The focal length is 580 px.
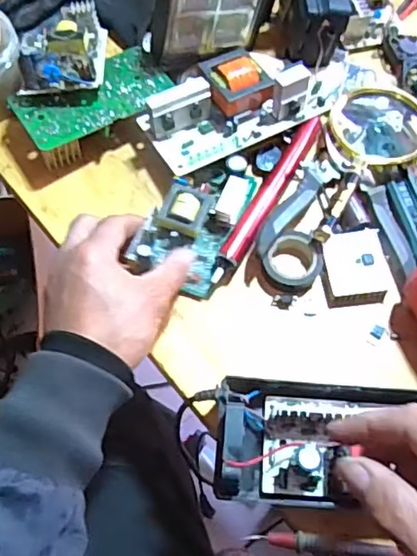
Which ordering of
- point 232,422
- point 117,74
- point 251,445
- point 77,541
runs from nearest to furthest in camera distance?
1. point 77,541
2. point 232,422
3. point 251,445
4. point 117,74

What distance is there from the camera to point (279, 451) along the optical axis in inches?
16.11

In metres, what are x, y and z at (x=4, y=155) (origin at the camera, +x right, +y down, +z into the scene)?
(-0.186, -0.112, 0.533)

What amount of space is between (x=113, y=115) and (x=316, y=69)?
19.6 cm

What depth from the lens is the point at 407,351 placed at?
0.45 metres

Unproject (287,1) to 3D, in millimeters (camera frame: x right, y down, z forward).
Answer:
(75, -263, 546)

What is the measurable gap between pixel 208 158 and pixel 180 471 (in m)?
0.30

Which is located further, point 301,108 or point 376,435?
point 301,108

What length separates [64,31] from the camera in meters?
0.51

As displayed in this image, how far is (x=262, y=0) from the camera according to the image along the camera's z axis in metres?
0.53

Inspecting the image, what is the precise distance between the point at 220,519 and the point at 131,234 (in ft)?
1.94

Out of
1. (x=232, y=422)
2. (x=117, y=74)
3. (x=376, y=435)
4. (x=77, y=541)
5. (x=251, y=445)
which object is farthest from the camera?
(x=117, y=74)

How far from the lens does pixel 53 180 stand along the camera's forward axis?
0.52 m

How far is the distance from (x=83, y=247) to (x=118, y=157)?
15.7 cm

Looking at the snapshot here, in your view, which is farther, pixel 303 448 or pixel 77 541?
pixel 303 448

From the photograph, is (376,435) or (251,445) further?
(251,445)

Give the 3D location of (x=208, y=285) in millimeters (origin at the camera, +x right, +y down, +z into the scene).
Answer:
(0, 6, 469)

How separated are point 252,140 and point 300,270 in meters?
0.13

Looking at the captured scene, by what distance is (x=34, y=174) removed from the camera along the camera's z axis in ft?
1.71

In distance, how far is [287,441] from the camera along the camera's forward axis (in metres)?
0.41

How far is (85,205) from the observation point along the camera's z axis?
508mm

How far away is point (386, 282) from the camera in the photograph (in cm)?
46.9

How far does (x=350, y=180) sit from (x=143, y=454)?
321 mm
